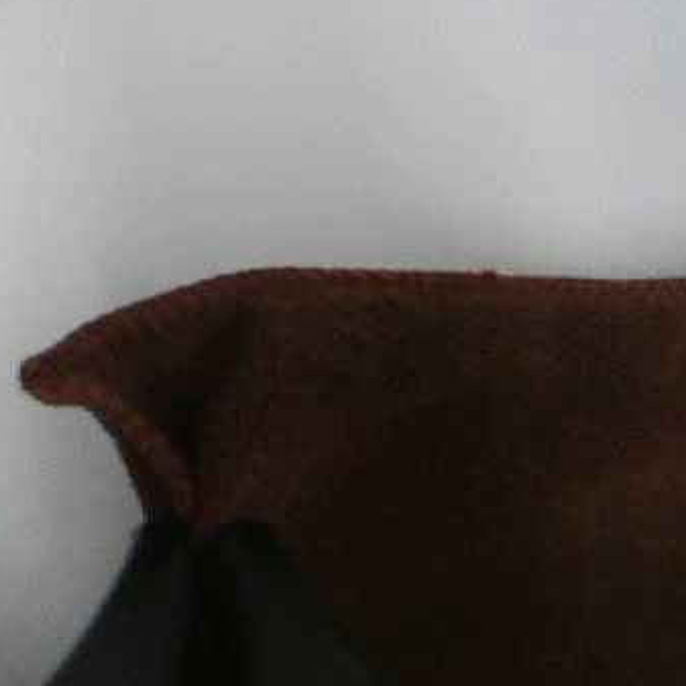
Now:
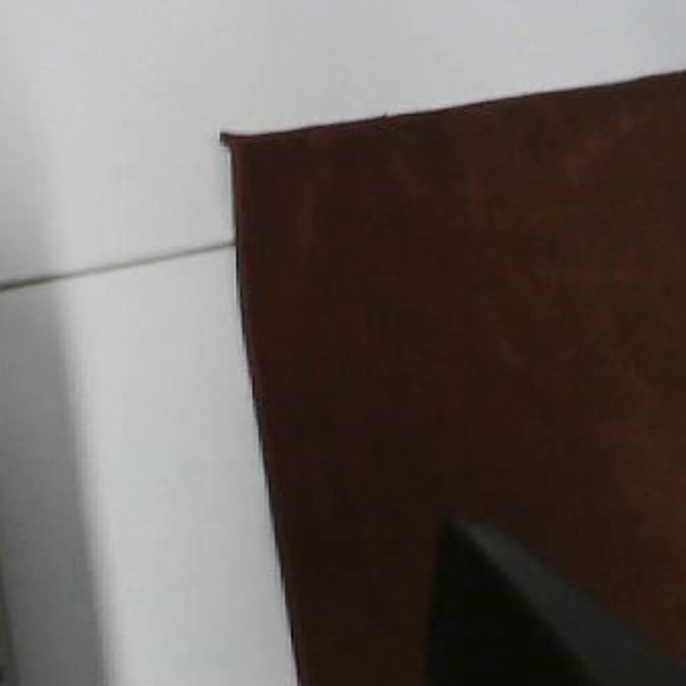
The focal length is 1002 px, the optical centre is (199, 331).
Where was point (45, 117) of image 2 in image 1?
out of view
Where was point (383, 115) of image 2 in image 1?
out of view
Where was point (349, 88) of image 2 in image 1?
out of view
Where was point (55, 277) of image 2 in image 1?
out of view
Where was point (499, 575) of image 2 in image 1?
on the gripper
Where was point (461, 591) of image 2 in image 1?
on the gripper
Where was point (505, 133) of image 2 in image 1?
out of view
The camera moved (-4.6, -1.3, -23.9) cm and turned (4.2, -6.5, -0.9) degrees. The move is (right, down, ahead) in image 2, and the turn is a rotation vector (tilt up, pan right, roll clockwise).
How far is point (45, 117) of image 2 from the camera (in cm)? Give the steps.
Same point in image 1: out of view, so can't triangulate
Depth by eye ≈ 45.8 cm
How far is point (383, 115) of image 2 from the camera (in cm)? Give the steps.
Same point in image 1: out of view, so can't triangulate
Depth by eye ≈ 44.0 cm
